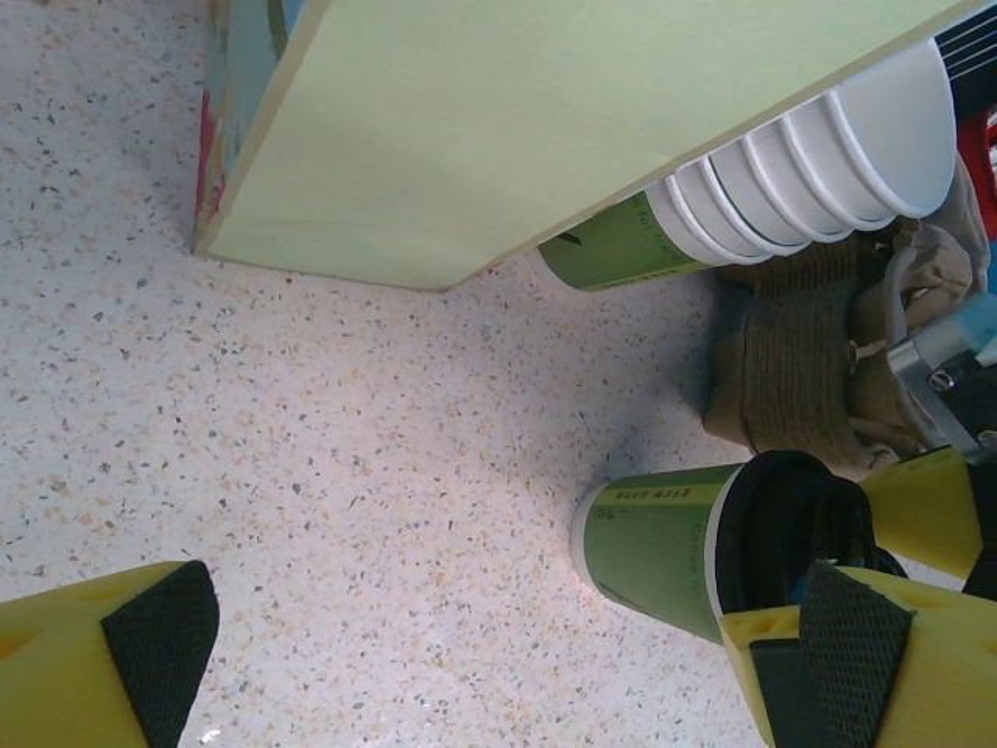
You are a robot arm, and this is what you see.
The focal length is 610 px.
If the stacked cups at pixel (826, 156) is tapped gently on its right side as the camera sees it, so it shifts a bit, are the cup at pixel (655, 538) and the stacked cups at pixel (826, 156) closer together or further apart afterwards?
closer together
Going to the stacked cups at pixel (826, 156) and then back again, does the gripper move rightward first, in the camera's view?
yes
Imagine wiping the image blank with a sideways stroke beginning at the left border. Does the carrier at pixel (803, 374) vanish ahead of the centre point?
no
Relative to the carrier at pixel (803, 374), does the stacked cups at pixel (826, 156) belong to the foreground or the background of the shot?
the foreground
If this photo were rotated 180 degrees, which would then sit nearer the bottom edge, the cup at pixel (655, 538) or the carrier at pixel (803, 374)?
the carrier
If you counted objects on each side of the photo's vertical midline, which side's count, left or right, would include the cup at pixel (655, 538)?
right
